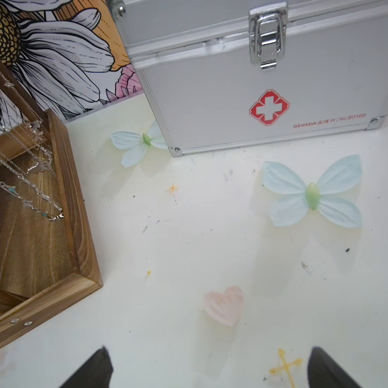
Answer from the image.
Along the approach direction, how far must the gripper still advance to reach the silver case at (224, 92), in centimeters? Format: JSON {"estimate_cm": 21.1}
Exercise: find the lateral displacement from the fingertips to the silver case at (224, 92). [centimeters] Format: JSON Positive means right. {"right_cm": 1.4}
